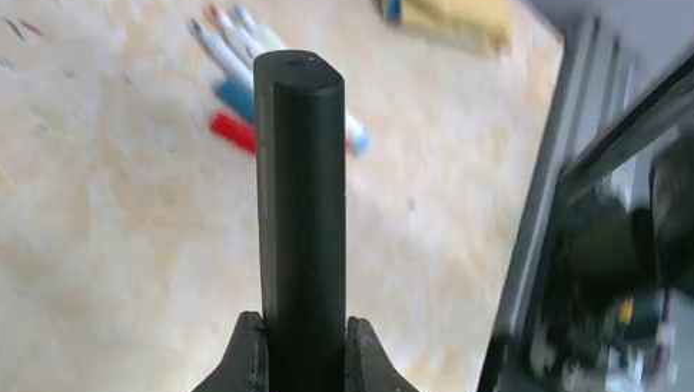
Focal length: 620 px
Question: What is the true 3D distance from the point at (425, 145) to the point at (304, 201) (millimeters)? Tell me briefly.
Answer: I'd say 327mm.

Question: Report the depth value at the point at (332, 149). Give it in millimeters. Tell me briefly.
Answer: 103mm or so.

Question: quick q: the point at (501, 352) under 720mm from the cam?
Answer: Yes

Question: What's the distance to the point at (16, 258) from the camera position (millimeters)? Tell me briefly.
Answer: It's about 246mm away.

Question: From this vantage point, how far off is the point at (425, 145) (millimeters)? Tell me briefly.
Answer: Around 423mm.

